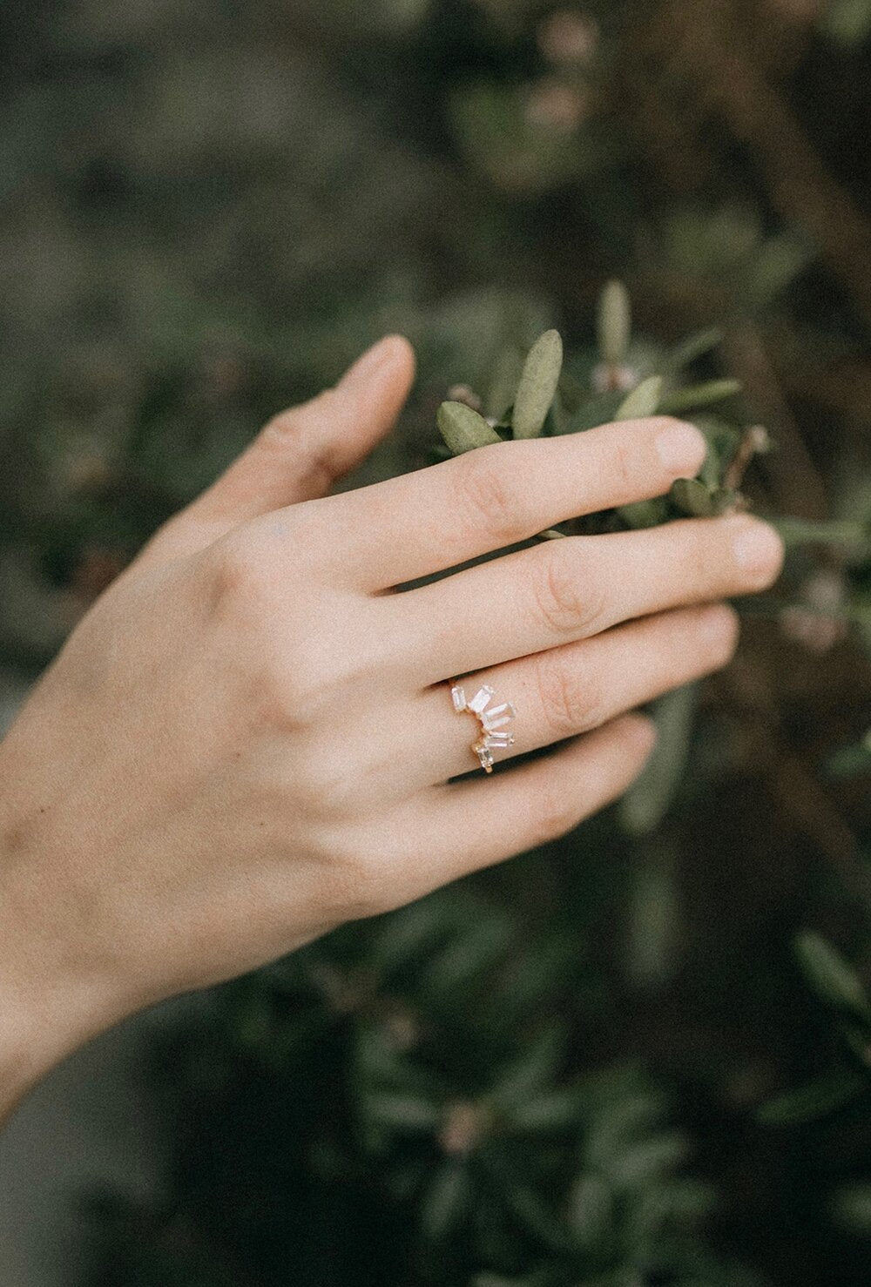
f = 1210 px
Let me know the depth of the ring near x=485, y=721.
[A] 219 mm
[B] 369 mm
A
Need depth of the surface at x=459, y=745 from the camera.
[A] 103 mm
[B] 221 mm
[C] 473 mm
B
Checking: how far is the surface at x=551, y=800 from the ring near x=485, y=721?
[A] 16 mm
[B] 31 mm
B
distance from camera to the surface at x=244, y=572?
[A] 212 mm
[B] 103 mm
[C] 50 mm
A
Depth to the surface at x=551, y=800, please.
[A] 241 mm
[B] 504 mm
A
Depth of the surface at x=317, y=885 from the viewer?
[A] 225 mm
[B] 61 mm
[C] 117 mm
A
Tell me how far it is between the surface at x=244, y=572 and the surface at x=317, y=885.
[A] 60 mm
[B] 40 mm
A
